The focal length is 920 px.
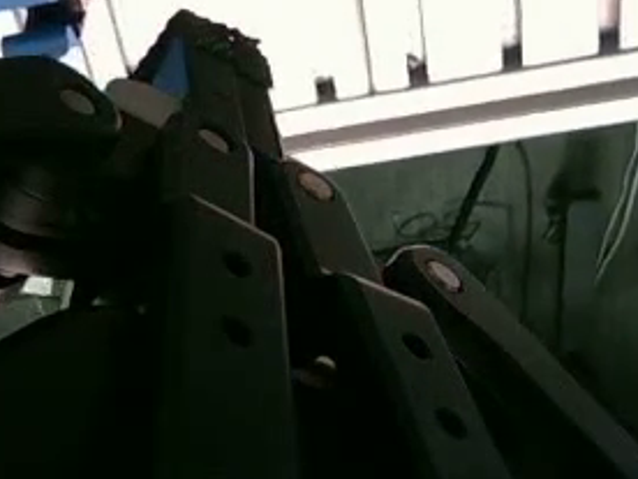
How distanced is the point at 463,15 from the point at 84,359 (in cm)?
33.6

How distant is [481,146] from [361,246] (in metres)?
1.355

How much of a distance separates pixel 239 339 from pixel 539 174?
1.445 m

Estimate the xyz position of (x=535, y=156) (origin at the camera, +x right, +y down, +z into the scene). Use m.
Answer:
(0.322, -0.130, 1.467)

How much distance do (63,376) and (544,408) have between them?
5.6 centimetres

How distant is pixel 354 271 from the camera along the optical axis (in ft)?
0.375

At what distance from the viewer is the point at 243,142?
0.127 meters

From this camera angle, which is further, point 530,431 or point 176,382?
point 530,431

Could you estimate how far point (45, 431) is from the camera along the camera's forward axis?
0.240 feet

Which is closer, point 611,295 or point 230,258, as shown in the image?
point 230,258

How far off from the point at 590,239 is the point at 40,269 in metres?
1.535

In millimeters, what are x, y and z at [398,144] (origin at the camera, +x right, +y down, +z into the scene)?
(35, -43, 427)

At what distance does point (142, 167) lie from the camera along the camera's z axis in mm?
112

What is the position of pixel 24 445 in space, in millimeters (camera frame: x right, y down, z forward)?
(-23, 16, 71)

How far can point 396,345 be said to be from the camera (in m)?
0.097

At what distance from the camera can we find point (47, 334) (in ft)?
0.271

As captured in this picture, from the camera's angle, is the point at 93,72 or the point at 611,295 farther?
the point at 611,295

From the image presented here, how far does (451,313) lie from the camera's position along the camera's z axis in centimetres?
11.8

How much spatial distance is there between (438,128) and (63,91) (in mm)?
331

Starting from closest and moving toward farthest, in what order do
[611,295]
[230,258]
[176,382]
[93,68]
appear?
[176,382] < [230,258] < [93,68] < [611,295]

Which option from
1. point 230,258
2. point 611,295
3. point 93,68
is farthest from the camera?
point 611,295

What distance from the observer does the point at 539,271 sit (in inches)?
62.82

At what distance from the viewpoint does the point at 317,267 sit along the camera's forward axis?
0.363ft
